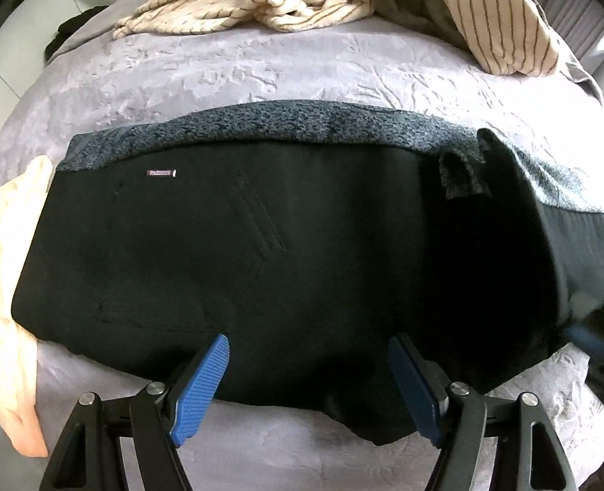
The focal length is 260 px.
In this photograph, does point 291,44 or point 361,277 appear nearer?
point 361,277

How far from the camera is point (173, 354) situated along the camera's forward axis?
12.4cm

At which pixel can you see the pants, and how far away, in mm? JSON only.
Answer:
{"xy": [288, 248], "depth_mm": 146}

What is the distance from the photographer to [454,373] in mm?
114

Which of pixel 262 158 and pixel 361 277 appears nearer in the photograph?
pixel 361 277

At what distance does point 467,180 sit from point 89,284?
25.8 cm

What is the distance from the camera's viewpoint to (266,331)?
131mm

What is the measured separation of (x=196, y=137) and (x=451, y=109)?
221mm

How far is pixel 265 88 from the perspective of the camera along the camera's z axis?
199mm

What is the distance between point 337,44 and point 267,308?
27.9 cm

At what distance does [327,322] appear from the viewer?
5.16 inches

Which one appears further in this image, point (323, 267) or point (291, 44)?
point (291, 44)

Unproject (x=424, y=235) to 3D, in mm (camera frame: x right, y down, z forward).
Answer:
(74, -7, 145)

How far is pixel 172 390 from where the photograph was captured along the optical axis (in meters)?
0.07

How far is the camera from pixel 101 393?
124 mm

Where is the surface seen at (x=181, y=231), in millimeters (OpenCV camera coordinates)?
(-73, -9, 148)

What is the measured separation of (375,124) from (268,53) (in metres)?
0.16

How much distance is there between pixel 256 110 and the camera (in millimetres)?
159
